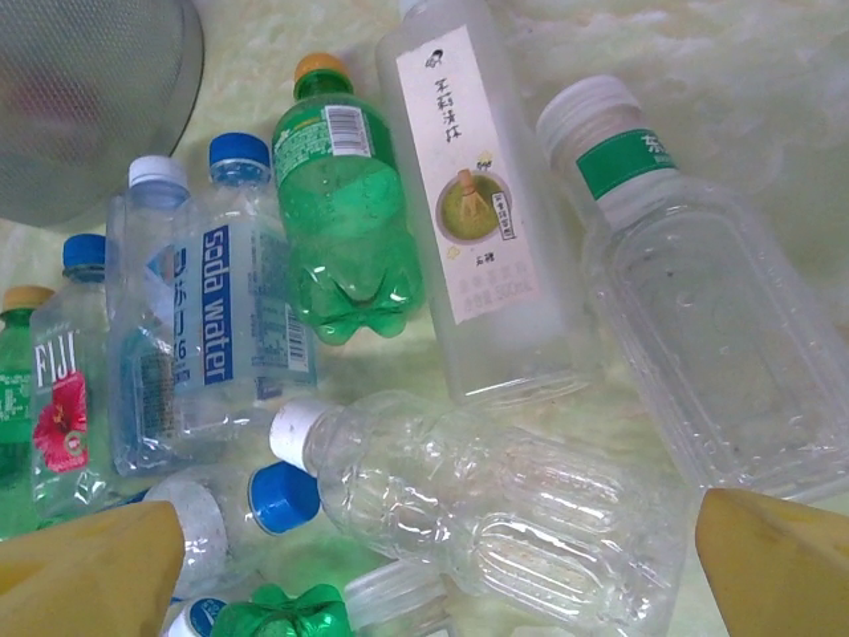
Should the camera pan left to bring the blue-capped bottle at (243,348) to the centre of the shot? yes
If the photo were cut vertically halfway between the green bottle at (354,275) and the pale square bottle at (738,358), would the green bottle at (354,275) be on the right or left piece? left
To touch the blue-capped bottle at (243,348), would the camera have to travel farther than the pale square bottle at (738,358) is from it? yes
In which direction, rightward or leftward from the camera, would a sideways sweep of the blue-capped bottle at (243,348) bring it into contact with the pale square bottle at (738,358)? rightward
